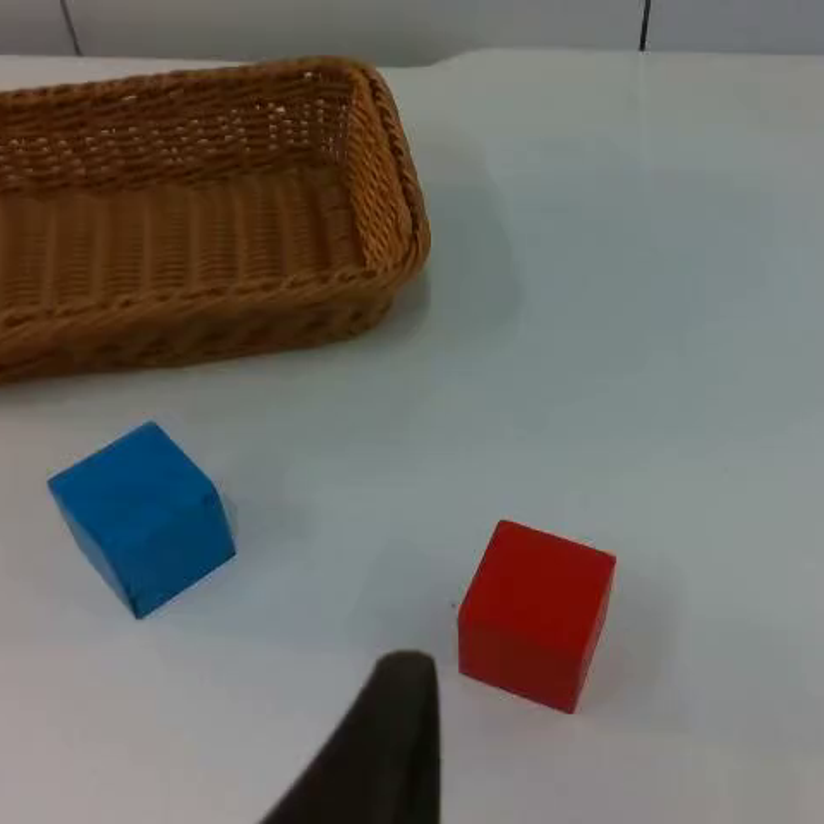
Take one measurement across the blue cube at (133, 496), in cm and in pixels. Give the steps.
True span ≈ 6.9 cm
Edge pixels: (101, 448), (193, 585)
Span in pixels = √((193 - 101)² + (585 - 448)²) = 165 px
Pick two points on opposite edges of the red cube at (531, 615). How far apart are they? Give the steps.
True span ≈ 6.7 cm
Edge pixels: (506, 691), (558, 536)
Span in pixels = √((558 - 506)² + (691 - 536)²) = 163 px
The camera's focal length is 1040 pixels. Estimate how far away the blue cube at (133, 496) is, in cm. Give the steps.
Distance = focal length · true span / span in pixels = 1040 · 6.9 / 165 = 43.5 cm
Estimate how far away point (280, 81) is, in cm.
58.1
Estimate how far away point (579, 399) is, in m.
0.517
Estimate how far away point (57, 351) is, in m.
0.484
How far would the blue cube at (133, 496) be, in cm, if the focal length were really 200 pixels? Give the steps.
Distance = focal length · true span / span in pixels = 200 · 6.9 / 165 = 8.4 cm
